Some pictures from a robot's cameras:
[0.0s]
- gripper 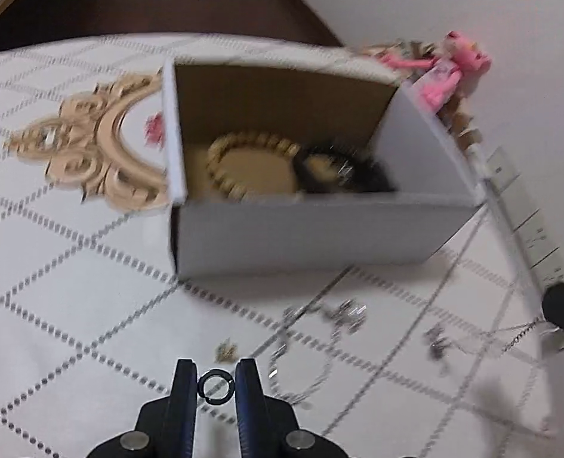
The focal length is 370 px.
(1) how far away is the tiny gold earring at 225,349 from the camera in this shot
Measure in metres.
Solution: 0.182
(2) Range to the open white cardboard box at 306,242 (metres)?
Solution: 0.195
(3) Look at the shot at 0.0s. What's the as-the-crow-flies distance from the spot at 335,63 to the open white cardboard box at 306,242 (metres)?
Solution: 0.299
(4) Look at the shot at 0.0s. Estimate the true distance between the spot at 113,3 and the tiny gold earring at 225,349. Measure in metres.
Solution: 1.840
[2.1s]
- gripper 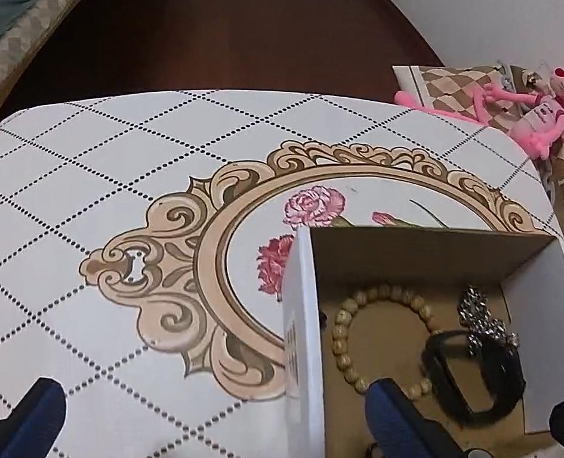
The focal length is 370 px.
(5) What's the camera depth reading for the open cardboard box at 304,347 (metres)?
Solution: 0.141
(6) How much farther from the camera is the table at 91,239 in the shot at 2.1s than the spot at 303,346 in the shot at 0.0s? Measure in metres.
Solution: 0.031
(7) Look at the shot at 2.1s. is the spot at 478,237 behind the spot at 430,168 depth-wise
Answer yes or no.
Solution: no
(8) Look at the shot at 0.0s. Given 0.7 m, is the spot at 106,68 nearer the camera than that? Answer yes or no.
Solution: yes
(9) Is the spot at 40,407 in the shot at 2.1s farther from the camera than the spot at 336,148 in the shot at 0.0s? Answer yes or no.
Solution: no
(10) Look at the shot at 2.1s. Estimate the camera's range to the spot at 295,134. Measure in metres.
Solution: 0.300
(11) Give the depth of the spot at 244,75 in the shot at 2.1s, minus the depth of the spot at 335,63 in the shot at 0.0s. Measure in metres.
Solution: 0.673
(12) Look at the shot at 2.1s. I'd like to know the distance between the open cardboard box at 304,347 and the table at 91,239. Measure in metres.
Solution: 0.169
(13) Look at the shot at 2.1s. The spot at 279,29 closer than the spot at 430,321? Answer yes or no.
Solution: no
